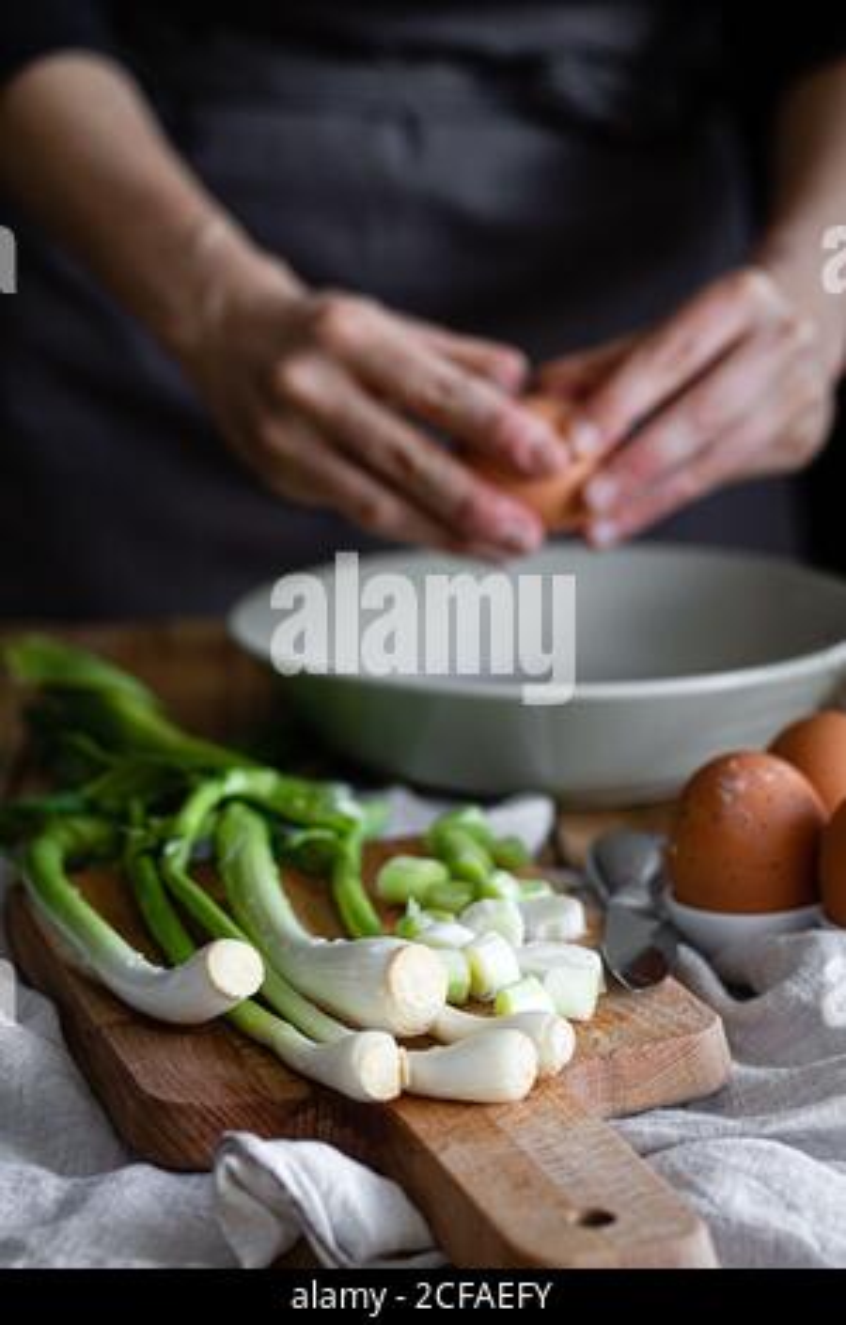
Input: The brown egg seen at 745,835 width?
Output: 2 inches
